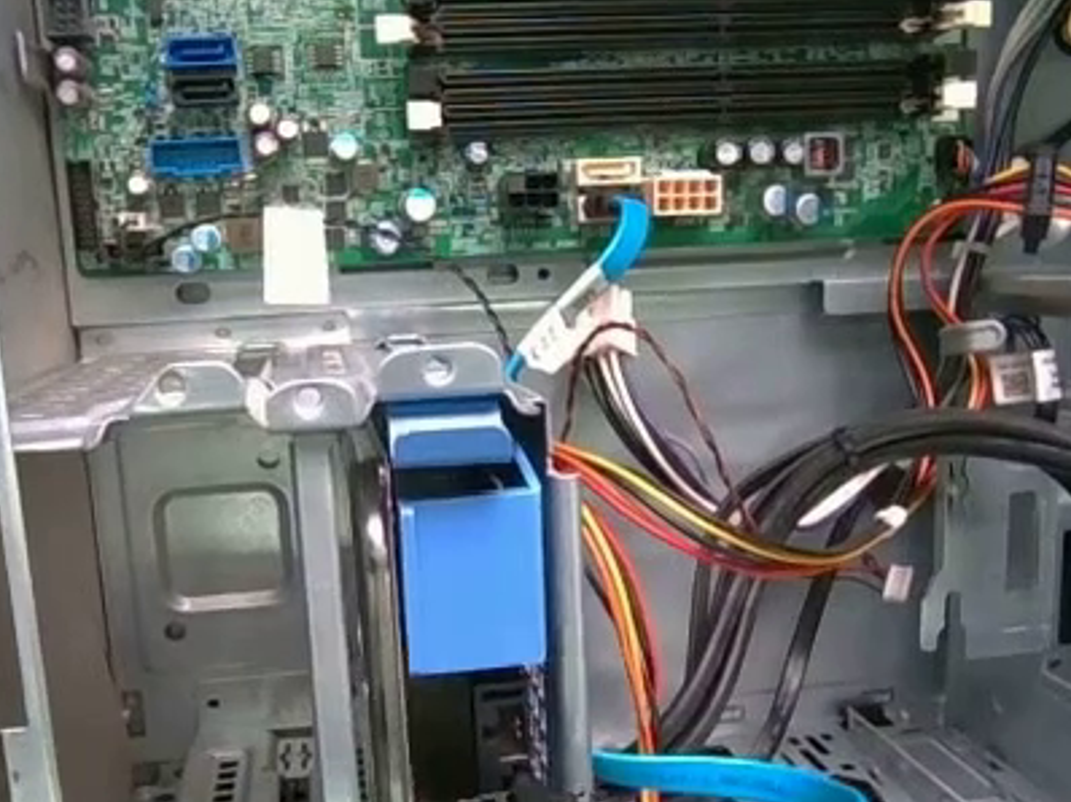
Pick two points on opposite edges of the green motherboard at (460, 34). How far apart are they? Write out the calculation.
Real size ~ 23.2 cm
Edges: (44, 34), (948, 34)
Apparent size = 948 - 44 = 904 px
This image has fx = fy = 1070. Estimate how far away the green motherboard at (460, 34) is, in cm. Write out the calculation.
Depth = focal length * real size / apparent size = 1070 * 23.2 / 904 = 27.5 cm
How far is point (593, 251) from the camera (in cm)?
28.9
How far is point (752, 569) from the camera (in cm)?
24.5
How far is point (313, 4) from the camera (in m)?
0.267
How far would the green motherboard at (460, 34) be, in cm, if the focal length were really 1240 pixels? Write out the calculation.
Depth = focal length * real size / apparent size = 1240 * 23.2 / 904 = 31.8 cm
